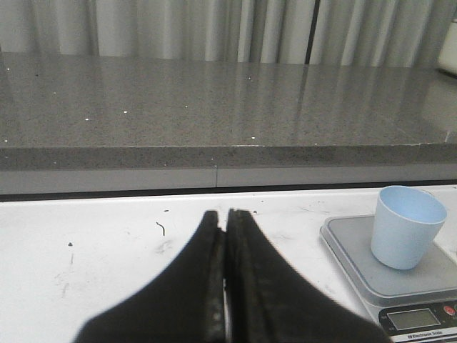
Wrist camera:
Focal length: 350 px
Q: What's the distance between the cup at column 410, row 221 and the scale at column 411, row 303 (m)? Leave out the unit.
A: 0.100
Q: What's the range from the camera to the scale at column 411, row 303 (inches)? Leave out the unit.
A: 15.9
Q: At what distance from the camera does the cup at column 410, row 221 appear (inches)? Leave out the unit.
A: 15.2
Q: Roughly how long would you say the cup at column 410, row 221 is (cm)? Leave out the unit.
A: 10.1
